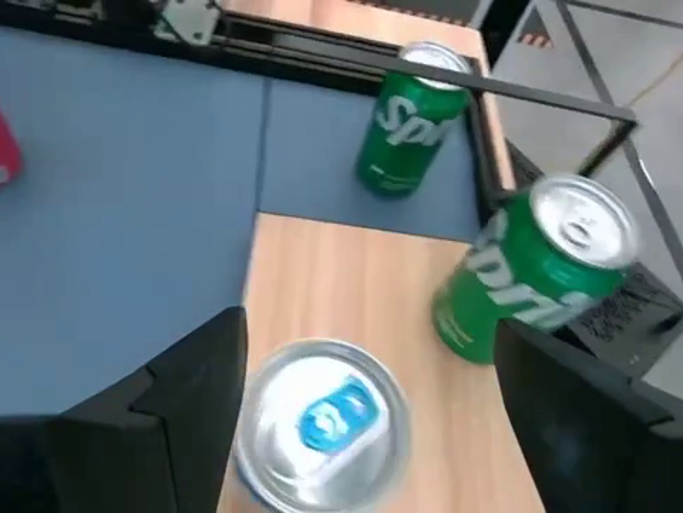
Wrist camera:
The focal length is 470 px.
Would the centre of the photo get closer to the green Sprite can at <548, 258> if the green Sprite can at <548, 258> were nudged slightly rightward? no
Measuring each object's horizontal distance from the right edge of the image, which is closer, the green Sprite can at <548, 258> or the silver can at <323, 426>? the green Sprite can
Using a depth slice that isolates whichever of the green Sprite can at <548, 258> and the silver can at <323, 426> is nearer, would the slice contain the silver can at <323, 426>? yes
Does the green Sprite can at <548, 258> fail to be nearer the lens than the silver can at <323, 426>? yes
